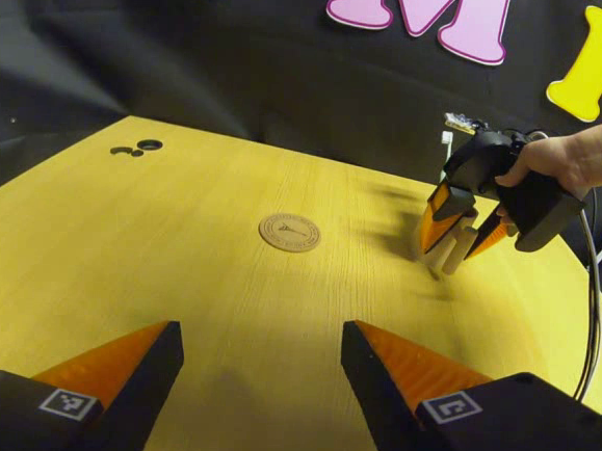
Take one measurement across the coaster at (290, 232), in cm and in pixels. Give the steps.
Real size ≈ 9.0 cm
Edges: (259, 225), (320, 240)
Size in the image = √((320 - 259)² + (240 - 225)²) = 63 px
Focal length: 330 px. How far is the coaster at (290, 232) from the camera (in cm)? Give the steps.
Depth = focal length · real size / size in the image = 330 · 9.0 / 63 = 47.1 cm
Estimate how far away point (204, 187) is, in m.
0.541
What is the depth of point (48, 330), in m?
0.242
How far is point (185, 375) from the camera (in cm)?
24.0
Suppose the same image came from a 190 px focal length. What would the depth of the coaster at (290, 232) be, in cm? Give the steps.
Depth = focal length · real size / size in the image = 190 · 9.0 / 63 = 27.1 cm
